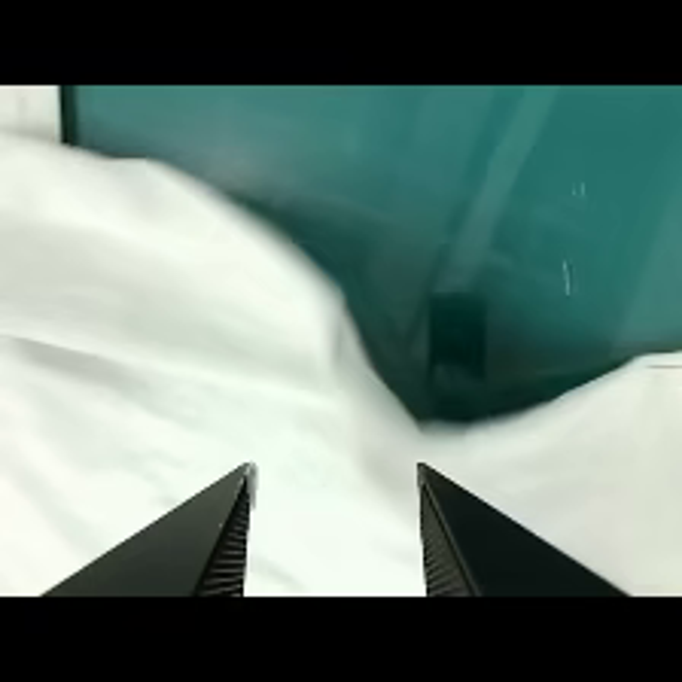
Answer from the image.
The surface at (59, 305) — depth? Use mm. Around 317 mm.
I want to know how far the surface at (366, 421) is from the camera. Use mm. Somewhere near 304 mm.
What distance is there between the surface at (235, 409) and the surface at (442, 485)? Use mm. ~167 mm
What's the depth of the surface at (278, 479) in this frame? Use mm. Looks like 312 mm.
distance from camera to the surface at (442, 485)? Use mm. I'd say 160 mm.
